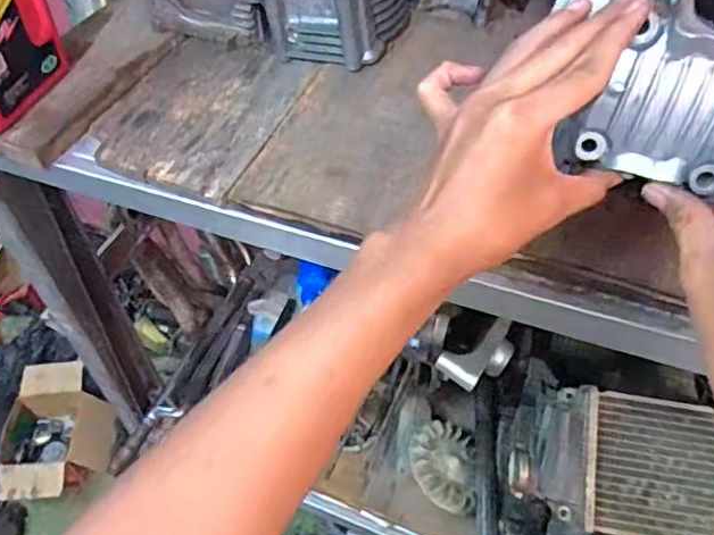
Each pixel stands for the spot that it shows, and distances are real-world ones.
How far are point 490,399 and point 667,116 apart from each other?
0.68 meters

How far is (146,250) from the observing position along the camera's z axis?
0.95 meters

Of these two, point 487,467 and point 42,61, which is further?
point 487,467

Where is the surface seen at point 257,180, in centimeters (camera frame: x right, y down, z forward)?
(-7.6, -6.7, 48.3)

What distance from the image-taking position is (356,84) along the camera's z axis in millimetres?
557

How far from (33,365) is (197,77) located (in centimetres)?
112.9

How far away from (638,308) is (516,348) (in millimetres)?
427

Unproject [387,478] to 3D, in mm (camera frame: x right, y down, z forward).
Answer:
(40, 295, 929)

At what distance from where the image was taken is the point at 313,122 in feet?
1.73

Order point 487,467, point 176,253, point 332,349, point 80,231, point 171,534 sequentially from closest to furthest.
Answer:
1. point 171,534
2. point 332,349
3. point 80,231
4. point 487,467
5. point 176,253

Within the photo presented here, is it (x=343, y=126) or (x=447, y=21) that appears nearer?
(x=343, y=126)

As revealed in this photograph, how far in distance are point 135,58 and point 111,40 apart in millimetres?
40

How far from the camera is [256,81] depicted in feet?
1.88

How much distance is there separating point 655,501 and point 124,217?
2.291ft

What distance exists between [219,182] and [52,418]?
1.19 meters

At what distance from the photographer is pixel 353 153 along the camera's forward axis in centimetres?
49.8

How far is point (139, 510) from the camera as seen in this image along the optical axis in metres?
0.29

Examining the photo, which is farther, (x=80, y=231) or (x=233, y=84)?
(x=80, y=231)

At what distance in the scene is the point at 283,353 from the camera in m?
0.32

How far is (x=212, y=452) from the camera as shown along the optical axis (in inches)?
11.89

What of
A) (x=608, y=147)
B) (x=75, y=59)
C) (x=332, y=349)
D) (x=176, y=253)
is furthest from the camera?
(x=176, y=253)

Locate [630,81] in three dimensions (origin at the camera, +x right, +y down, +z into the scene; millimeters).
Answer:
(141, -97, 338)

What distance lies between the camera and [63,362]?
57.91 inches
